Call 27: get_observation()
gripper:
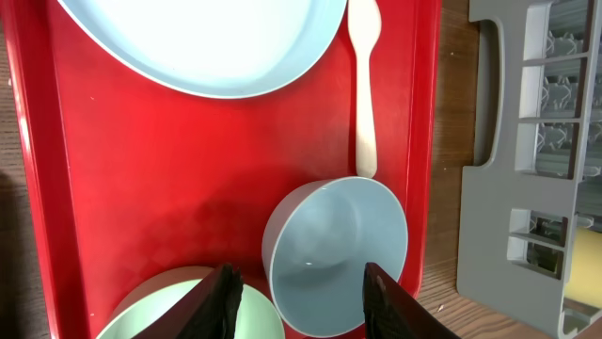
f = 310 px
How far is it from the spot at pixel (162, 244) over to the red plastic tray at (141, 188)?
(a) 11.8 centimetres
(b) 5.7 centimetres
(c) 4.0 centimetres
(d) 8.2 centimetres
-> (c) 4.0 centimetres
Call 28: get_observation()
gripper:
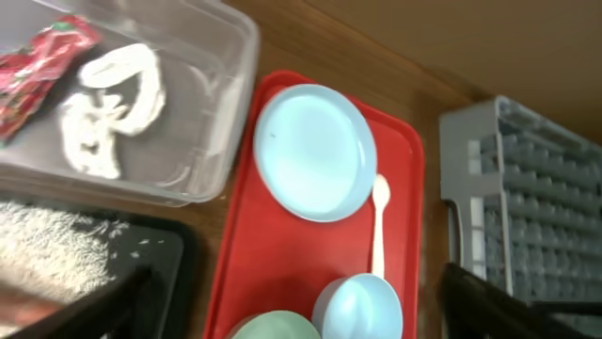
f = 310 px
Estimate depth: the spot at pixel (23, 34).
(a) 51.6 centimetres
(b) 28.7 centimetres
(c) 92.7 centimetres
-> (b) 28.7 centimetres
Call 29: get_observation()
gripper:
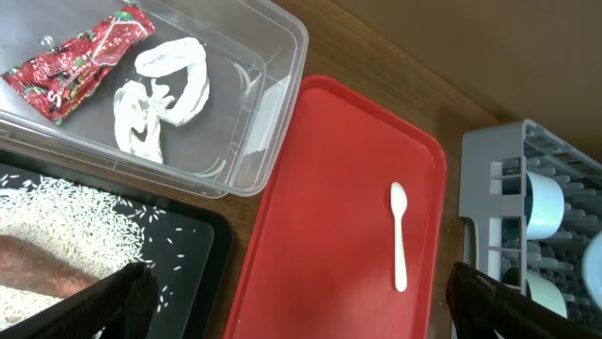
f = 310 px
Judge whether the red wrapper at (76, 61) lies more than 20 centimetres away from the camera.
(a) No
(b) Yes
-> (b) Yes
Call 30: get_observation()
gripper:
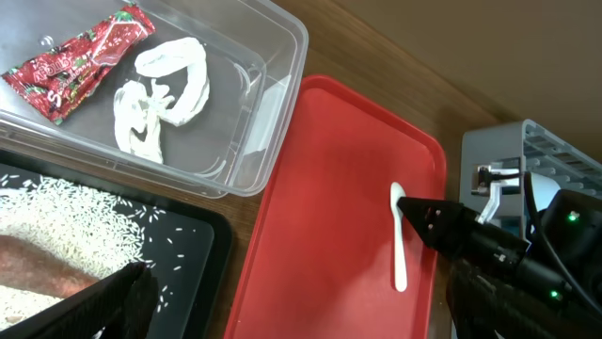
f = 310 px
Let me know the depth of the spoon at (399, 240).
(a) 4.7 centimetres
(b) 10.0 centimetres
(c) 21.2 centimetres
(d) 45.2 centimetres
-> (d) 45.2 centimetres
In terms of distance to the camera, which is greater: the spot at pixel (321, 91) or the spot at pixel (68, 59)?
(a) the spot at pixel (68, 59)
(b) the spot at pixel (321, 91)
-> (b) the spot at pixel (321, 91)
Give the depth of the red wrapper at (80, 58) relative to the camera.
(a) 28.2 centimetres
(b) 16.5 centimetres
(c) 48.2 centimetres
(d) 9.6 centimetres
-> (a) 28.2 centimetres
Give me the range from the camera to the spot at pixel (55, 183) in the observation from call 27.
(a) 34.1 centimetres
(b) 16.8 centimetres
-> (b) 16.8 centimetres
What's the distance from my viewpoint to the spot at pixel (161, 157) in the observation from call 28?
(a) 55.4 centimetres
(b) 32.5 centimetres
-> (b) 32.5 centimetres
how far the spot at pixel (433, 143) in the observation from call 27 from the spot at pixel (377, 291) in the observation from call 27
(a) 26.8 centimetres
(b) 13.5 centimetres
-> (a) 26.8 centimetres
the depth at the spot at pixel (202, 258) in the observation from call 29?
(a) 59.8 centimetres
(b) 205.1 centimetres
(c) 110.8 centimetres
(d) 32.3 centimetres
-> (d) 32.3 centimetres
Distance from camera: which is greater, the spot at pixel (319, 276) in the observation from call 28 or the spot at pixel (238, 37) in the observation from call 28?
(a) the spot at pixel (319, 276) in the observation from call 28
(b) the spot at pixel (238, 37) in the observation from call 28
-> (a) the spot at pixel (319, 276) in the observation from call 28
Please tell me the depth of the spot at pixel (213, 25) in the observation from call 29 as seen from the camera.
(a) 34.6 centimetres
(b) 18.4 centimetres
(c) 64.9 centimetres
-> (a) 34.6 centimetres
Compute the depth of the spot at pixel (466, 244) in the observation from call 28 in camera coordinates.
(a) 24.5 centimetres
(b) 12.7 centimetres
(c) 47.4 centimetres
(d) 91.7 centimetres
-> (c) 47.4 centimetres
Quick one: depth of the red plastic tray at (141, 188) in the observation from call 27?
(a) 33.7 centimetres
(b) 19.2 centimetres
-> (b) 19.2 centimetres
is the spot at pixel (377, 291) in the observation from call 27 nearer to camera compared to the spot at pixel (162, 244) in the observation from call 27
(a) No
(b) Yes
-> (b) Yes
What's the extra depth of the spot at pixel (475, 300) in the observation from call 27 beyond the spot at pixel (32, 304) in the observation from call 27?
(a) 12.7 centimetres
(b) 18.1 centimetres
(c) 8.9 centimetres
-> (b) 18.1 centimetres
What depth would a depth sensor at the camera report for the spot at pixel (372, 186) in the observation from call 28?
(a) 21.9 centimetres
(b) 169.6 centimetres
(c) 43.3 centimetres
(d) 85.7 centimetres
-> (c) 43.3 centimetres
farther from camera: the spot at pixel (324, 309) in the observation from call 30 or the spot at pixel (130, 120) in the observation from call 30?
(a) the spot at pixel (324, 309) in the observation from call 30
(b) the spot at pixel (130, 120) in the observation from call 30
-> (a) the spot at pixel (324, 309) in the observation from call 30
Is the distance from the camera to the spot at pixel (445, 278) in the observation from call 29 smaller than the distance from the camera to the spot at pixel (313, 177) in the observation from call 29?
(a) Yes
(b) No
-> (b) No
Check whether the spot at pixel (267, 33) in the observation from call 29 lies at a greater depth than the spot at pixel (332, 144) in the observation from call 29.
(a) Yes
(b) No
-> (b) No
